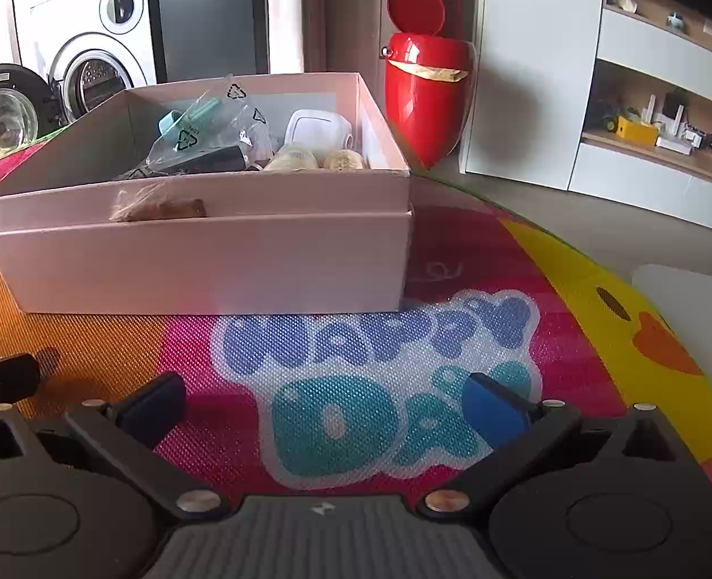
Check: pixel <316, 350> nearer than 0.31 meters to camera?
yes
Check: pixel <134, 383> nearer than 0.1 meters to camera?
no
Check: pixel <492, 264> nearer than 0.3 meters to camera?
yes
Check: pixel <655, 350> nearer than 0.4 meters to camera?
yes
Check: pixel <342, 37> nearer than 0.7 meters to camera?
no
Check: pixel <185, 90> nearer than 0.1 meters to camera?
no
